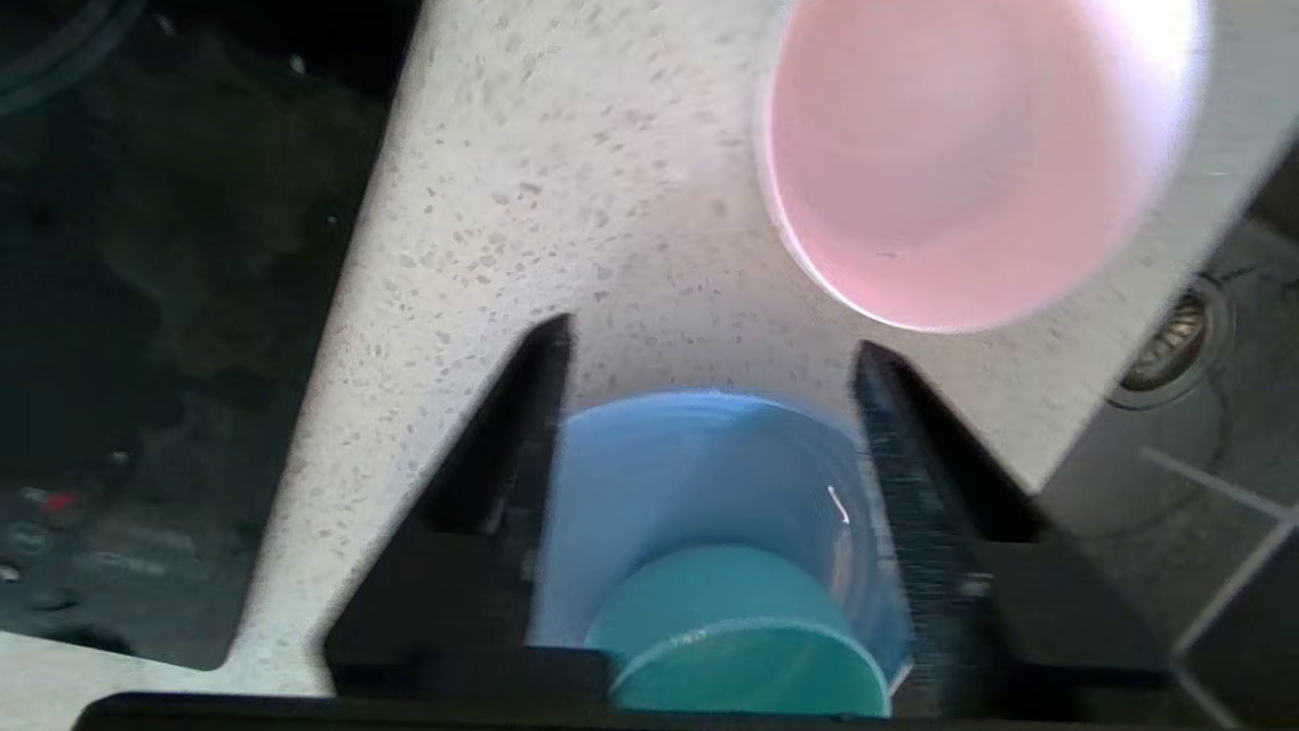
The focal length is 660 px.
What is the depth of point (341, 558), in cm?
25.3
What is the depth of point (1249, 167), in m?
0.251
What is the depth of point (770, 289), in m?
0.241
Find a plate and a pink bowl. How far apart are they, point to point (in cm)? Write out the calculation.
Plate: pixel (691, 468), depth ≈ 25.4 cm
Pink bowl: pixel (964, 161), depth ≈ 23.3 cm
Gap across the image ≈ 14.7 cm
Depth gap = 25.4 − 23.3 = 2.1 cm
Distance = √(gap across the image² + depth gap²) = √(14.7² + 2.1²) = 14.8 cm
